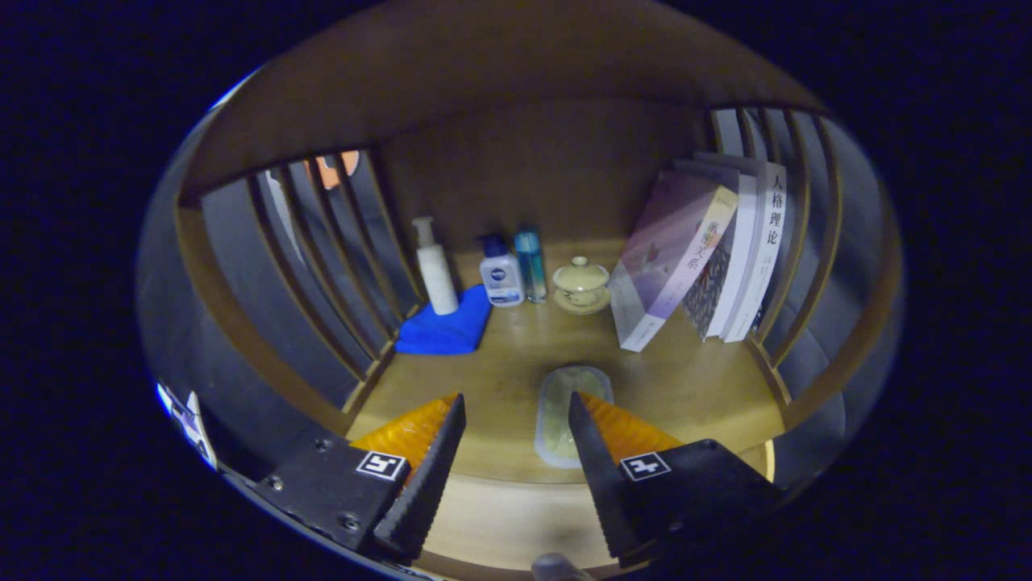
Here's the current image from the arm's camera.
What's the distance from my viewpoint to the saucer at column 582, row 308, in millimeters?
370 mm
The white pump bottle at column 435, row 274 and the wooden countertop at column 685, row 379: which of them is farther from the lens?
The white pump bottle
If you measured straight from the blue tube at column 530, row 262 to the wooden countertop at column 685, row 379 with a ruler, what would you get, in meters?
0.281 m
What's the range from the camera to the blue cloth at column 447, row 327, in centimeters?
36.8 cm
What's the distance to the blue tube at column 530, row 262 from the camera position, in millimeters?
381 mm
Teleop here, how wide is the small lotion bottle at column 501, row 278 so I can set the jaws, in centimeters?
6.1 cm
